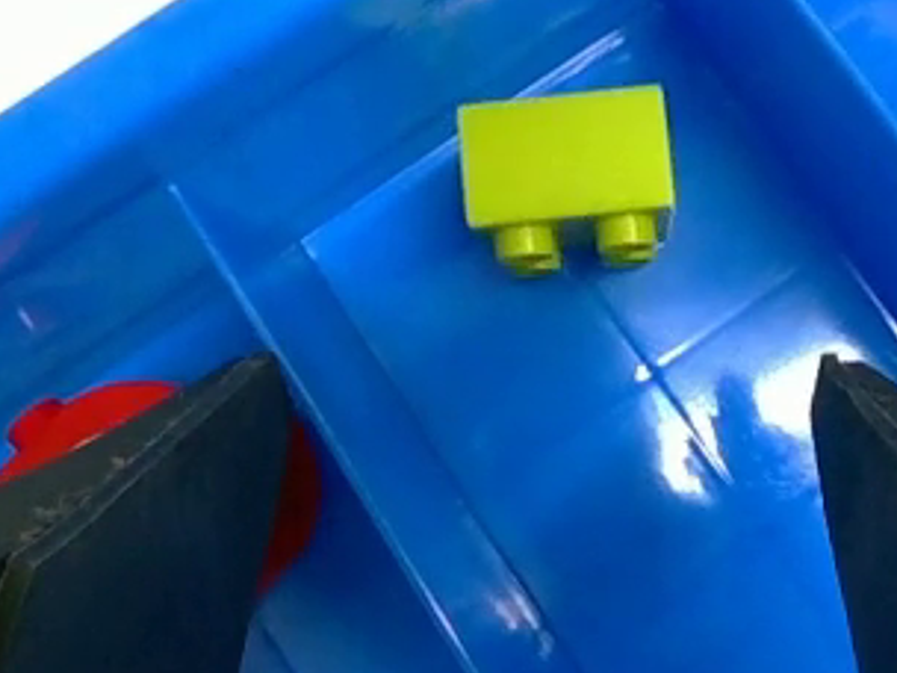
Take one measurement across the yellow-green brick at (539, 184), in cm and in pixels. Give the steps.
True size ~ 3.2 cm
Endpoints: (463, 192), (671, 171)
Apparent size = sqrt((671 - 463)**2 + (192 - 171)**2) = 209 px
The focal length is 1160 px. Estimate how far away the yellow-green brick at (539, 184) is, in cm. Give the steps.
Depth = focal length * true size / apparent size = 1160 * 3.2 / 209 = 17.8 cm
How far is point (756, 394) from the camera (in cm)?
19.9
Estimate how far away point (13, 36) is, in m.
0.216
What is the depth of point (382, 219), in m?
0.205
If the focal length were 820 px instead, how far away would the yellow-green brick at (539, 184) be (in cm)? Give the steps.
Depth = focal length * true size / apparent size = 820 * 3.2 / 209 = 12.6 cm
